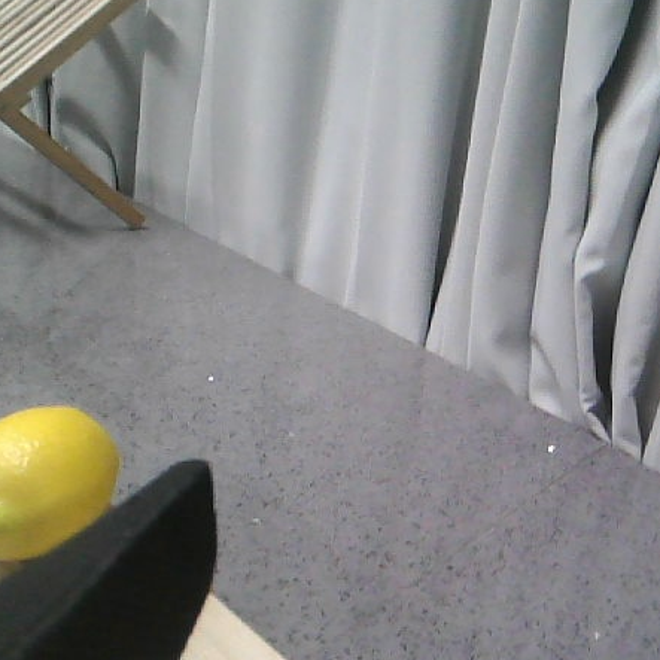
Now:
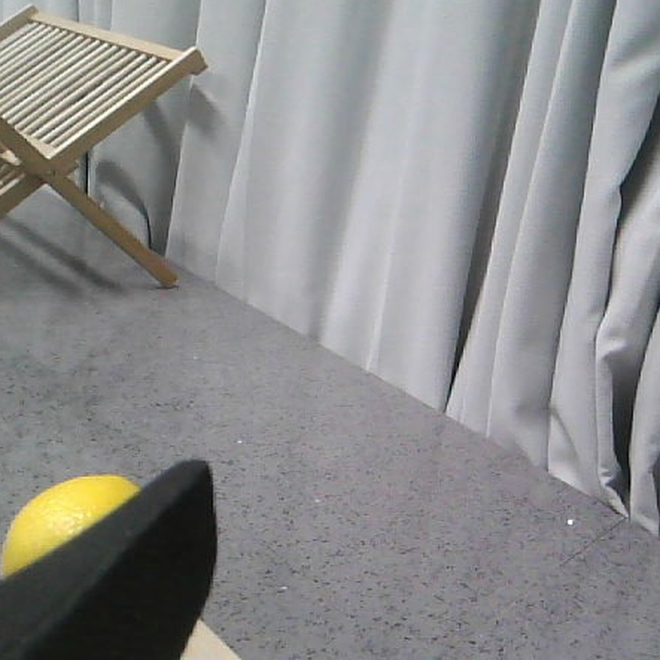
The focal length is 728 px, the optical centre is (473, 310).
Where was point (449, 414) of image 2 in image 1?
[428, 348]
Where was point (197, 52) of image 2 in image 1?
out of view
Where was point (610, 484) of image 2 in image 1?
[591, 410]
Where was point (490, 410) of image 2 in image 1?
[470, 340]
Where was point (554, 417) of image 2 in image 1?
[535, 345]
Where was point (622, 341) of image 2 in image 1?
[601, 262]
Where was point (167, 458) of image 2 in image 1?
[134, 396]
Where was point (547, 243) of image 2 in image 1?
[522, 163]
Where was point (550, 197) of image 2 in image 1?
[523, 112]
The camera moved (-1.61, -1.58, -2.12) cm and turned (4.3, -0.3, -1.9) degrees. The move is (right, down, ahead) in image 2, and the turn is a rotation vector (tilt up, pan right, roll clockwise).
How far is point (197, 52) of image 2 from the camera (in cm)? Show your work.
Same point in image 1: out of view, so can't triangulate
Depth ~ 80.8 cm
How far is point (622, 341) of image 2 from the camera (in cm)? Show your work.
Same point in image 1: (601, 262)
Lens distortion: small
Without the rotation = (601, 262) rotated by (-4.3, 0.3, 1.9) degrees = (605, 321)
Parallax in y = 321 - 341 = -20 px
Pixels from centre = 321 - 310 = 11 px
Depth = (focal length * move down - pixels from centre * move ahead) / parallax = (728 * (-1.58) - 11 * (-2.12)) / (-20) = (-1150.24 - (-23.32)) / (-20) = -1126.92 / (-20) = 56.3 cm
